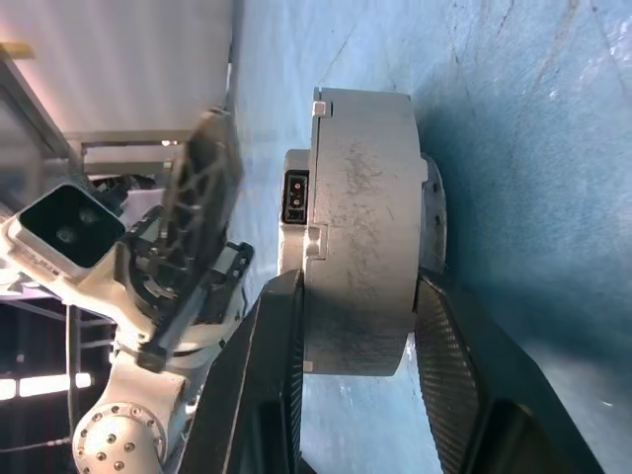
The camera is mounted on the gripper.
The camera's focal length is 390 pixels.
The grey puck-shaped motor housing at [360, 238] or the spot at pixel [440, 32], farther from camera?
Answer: spot at pixel [440, 32]
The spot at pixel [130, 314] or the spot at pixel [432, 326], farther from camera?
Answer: spot at pixel [130, 314]
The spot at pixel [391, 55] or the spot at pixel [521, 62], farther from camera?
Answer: spot at pixel [391, 55]
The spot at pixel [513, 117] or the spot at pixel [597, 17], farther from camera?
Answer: spot at pixel [513, 117]
